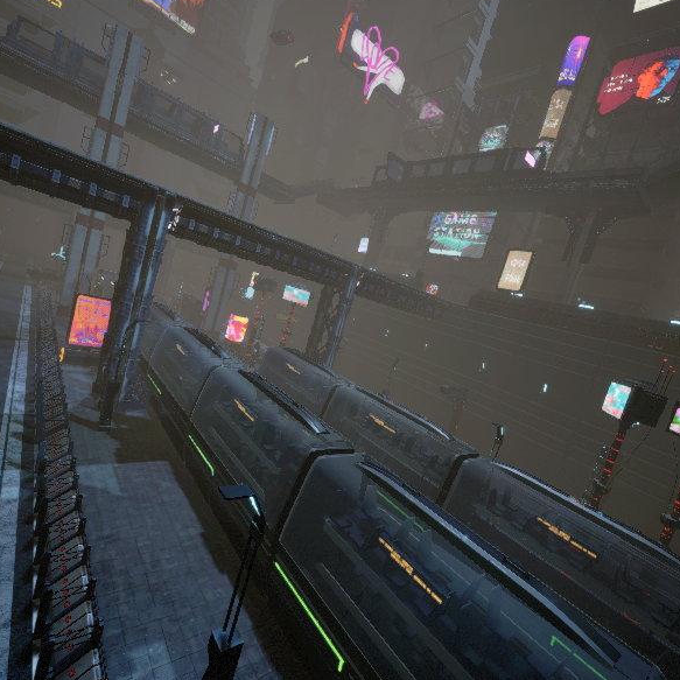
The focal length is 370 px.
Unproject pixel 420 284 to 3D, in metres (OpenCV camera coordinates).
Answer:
(9.16, -6.30, 41.98)

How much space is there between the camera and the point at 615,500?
24.2 meters

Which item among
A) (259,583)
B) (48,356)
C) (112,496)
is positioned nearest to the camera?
(259,583)

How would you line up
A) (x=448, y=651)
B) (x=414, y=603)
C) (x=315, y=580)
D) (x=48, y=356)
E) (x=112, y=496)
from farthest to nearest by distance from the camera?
(x=48, y=356) → (x=112, y=496) → (x=315, y=580) → (x=414, y=603) → (x=448, y=651)

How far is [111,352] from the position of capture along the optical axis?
1988cm

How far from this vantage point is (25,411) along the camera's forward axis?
59.7 ft

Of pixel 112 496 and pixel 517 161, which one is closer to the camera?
pixel 112 496

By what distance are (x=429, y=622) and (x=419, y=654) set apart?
8.92ft

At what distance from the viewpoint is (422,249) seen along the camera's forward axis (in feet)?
177

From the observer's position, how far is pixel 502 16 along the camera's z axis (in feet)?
163

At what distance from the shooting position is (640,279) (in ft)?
114

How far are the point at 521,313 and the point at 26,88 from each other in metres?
106

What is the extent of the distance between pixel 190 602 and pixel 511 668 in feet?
27.3

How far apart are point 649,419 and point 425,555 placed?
1079 cm

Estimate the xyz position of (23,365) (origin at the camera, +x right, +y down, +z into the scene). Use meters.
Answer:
(-19.28, 1.59, 23.42)

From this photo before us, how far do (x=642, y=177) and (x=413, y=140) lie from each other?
154 feet

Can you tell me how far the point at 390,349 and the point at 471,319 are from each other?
1008cm

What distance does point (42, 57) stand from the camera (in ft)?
109

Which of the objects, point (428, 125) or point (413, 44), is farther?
point (413, 44)

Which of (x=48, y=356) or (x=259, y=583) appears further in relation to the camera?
(x=48, y=356)

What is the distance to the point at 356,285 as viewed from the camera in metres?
28.6

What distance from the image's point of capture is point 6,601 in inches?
363

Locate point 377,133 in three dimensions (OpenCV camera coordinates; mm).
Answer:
(7368, -39960, 72833)
